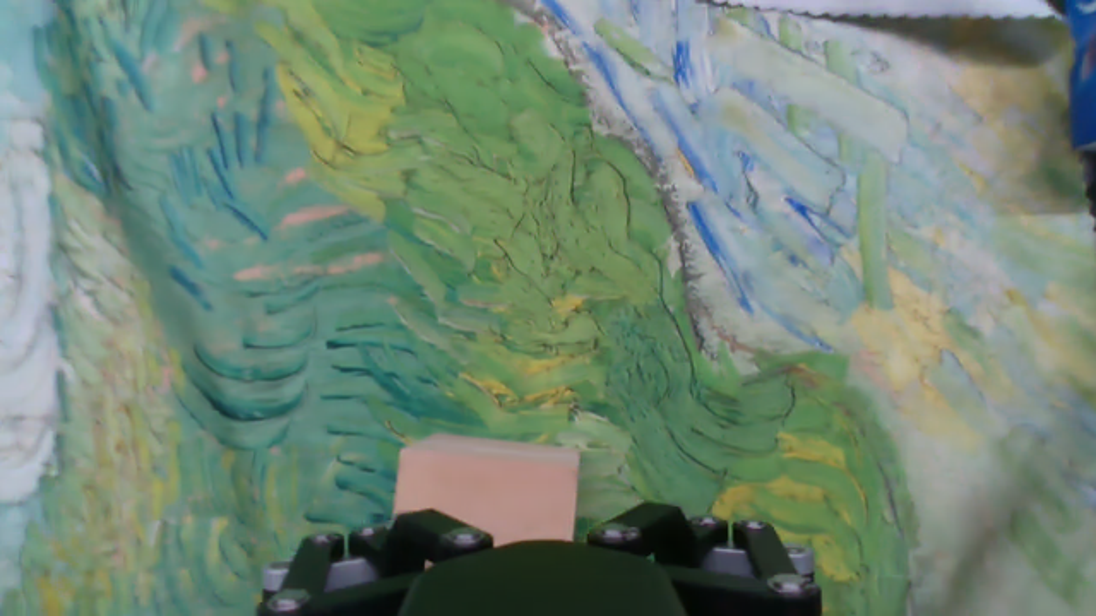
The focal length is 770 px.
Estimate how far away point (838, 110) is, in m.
0.319
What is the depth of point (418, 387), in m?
0.319
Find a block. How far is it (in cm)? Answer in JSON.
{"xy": [500, 485], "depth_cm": 25.9}
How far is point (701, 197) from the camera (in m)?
0.318
